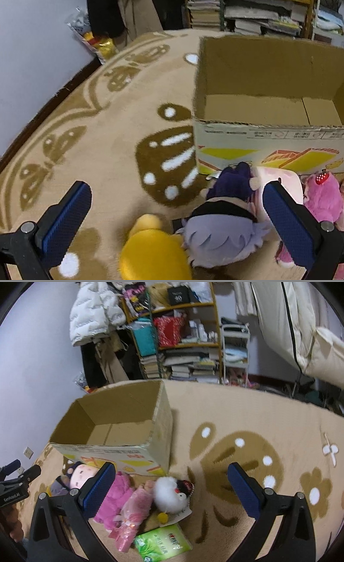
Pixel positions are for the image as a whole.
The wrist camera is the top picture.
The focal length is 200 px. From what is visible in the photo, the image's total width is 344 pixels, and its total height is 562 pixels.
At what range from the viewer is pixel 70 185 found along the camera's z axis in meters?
0.27

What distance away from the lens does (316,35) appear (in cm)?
74.4

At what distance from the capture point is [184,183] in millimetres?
253

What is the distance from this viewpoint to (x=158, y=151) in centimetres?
27.9

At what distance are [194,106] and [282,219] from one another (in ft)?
0.38

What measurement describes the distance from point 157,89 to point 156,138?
10.7 centimetres

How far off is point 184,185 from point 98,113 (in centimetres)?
20.1

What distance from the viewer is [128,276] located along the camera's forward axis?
16.7 centimetres

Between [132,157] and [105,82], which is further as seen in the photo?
[105,82]

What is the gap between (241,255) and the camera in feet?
0.44

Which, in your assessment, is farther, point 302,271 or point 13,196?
point 13,196

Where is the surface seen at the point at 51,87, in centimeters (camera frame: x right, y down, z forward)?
(-70.7, -29.7, 102.0)

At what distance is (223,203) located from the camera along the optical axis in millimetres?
164

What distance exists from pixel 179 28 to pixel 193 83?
0.93 m

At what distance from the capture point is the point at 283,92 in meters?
0.28

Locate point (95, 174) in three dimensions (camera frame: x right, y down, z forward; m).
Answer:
(-0.108, 0.050, 0.273)

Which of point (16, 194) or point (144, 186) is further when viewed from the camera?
point (16, 194)
